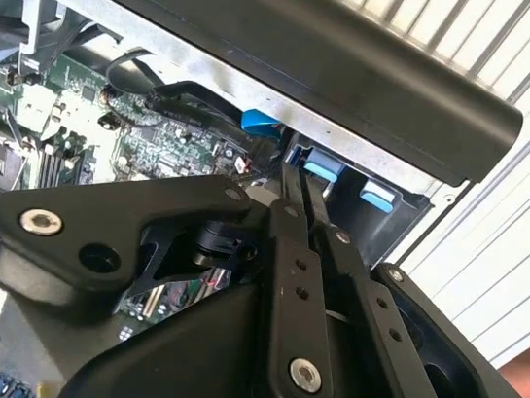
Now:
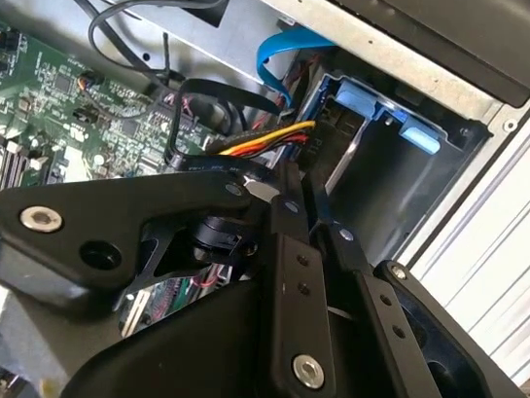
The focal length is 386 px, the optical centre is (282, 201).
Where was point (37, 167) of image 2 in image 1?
[70, 166]
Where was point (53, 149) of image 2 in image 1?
[84, 148]
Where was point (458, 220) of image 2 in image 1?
[449, 220]
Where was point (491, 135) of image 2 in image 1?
[433, 206]
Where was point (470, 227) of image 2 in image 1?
[460, 227]
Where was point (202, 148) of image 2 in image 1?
[212, 153]
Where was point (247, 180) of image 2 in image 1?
hidden
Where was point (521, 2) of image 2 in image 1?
[459, 103]
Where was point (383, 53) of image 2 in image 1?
[339, 141]
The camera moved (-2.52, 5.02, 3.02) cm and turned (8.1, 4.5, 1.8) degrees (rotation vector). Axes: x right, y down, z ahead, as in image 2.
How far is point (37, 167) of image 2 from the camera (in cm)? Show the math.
Match in image 1: (70, 166)
Lens distortion: small
With the camera's turn undone = (70, 166) rotated by (-8.1, -4.5, -1.8) degrees = (29, 228)
Shift in y = 228 − 167 = 61 px
Pixels from centre = 228 − 201 = 27 px
Depth = (focal length × move down − pixels from centre × move ahead) ÷ shift = (386 × 5.02 − 27 × 3.02) ÷ 61 = (1937.72 − 81.54) ÷ 61 = 1856.18 ÷ 61 = 30.4 cm
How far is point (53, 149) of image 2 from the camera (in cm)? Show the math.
Match in image 1: (84, 148)
Lens distortion: small
With the camera's turn undone = (84, 148) rotated by (-8.1, -4.5, -1.8) degrees = (45, 209)
Shift in y = 209 − 149 = 60 px
Pixels from centre = 209 − 201 = 8 px
Depth = (focal length × move down − pixels from centre × move ahead) ÷ shift = (386 × 5.02 − 8 × 3.02) ÷ 60 = (1937.72 − 24.16) ÷ 60 = 1913.56 ÷ 60 = 31.9 cm
